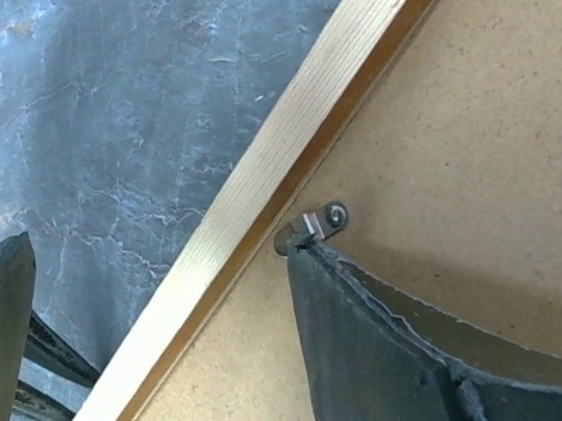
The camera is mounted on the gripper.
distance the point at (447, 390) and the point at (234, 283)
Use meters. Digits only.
0.104

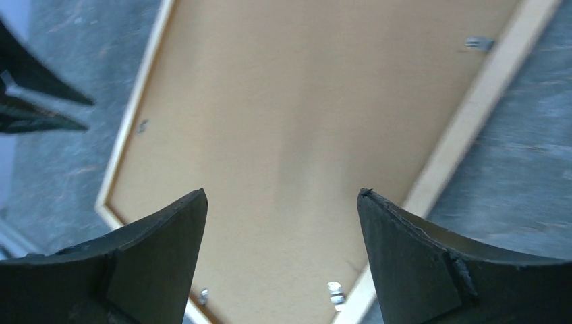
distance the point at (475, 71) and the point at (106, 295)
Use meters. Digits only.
0.228

